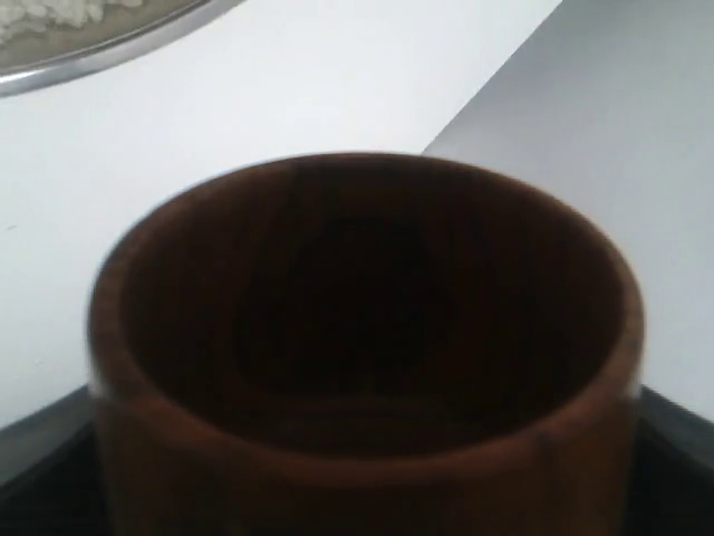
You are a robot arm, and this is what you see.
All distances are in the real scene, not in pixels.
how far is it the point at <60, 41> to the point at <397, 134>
12.0 in.

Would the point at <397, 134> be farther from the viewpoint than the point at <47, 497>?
Yes.

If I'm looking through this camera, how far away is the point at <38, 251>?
10.7 in.

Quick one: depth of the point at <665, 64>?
14.4 in.

